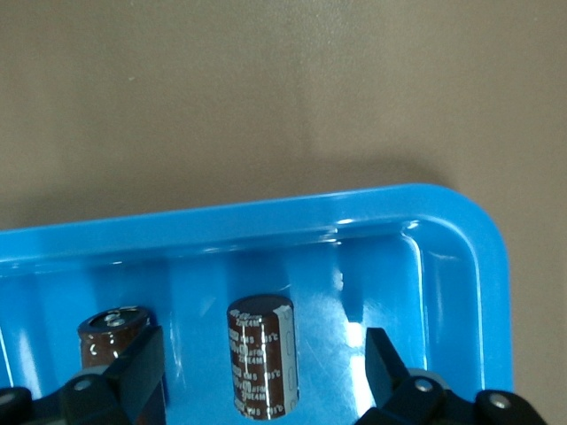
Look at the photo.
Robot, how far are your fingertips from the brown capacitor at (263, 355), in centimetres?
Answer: 2.1 centimetres
